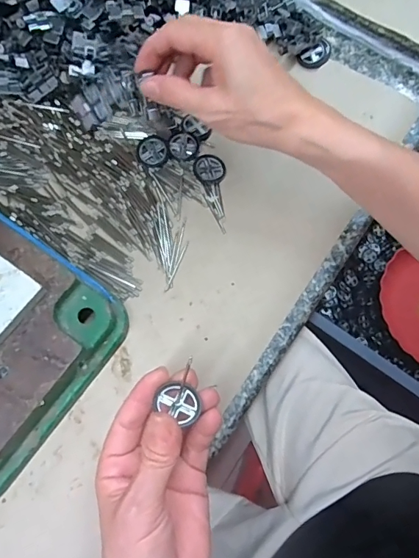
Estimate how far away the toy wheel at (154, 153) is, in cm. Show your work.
Edges: (152, 135), (152, 168)
Actual size ≈ 2.8 cm
Apparent size = 168 - 135 = 33 px
Focal length ≈ 440 px
Depth = focal length · actual size / apparent size = 440 · 2.8 / 33 = 37.3 cm
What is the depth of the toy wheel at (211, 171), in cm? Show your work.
Edges: (192, 168), (226, 168)
Actual size ≈ 2.8 cm
Apparent size = 226 - 192 = 34 px
Depth = focal length · actual size / apparent size = 440 · 2.8 / 34 = 36.2 cm
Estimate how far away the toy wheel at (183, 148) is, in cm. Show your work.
Edges: (168, 146), (199, 146)
Actual size ≈ 2.6 cm
Apparent size = 199 - 168 = 31 px
Depth = focal length · actual size / apparent size = 440 · 2.6 / 31 = 36.9 cm
